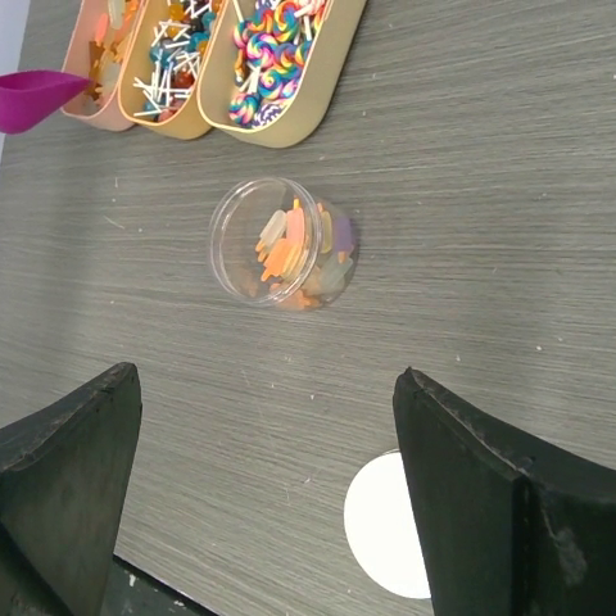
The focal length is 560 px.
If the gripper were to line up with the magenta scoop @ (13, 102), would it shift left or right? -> Looks like left.
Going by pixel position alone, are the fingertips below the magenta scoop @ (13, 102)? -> Yes.
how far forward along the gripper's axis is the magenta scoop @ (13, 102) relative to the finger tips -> Something like 33.9cm.
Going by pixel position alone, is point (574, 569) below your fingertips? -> Yes.
